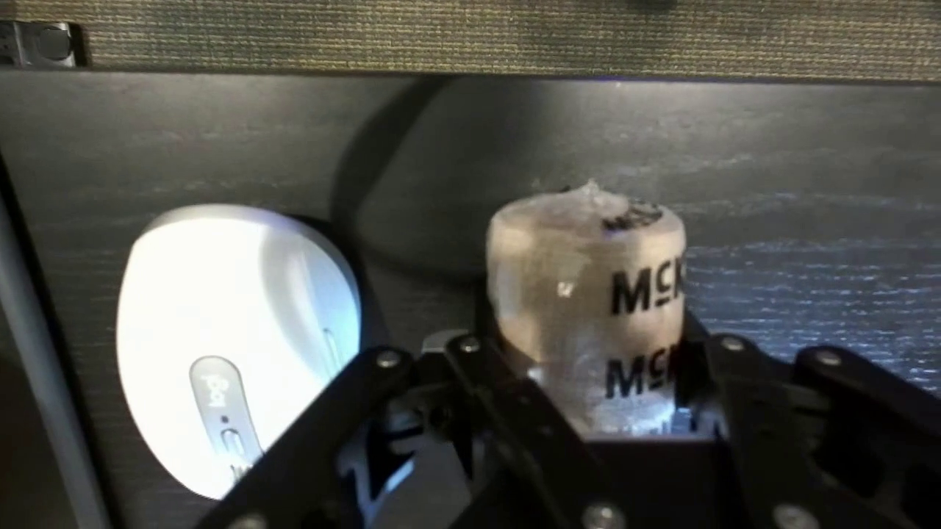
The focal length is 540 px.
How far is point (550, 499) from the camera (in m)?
0.072
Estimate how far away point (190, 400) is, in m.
0.140
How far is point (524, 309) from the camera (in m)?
0.130
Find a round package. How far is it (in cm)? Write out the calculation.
Location: (581, 272)
Endpoints: (490, 304), (684, 309)
Span in the image = √((684 − 490)² + (309 − 304)²) = 194 px
Actual span ≈ 4.8 cm
Depth = focal length × actual span / span in the image = 540 × 4.8 / 194 = 13.4 cm
